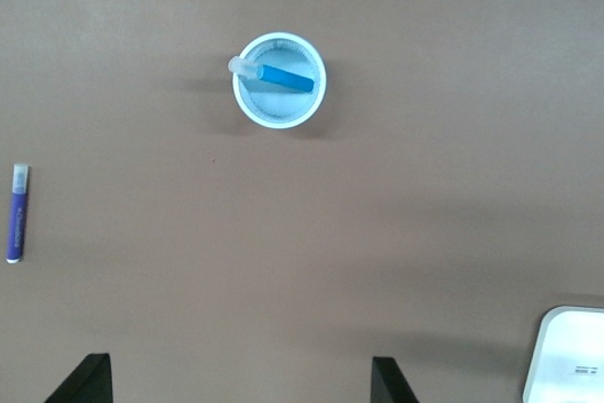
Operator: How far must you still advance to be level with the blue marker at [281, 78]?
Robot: roughly 31.1cm
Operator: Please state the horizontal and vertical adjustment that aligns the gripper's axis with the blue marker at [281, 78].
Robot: 2.1cm right; 15.7cm up
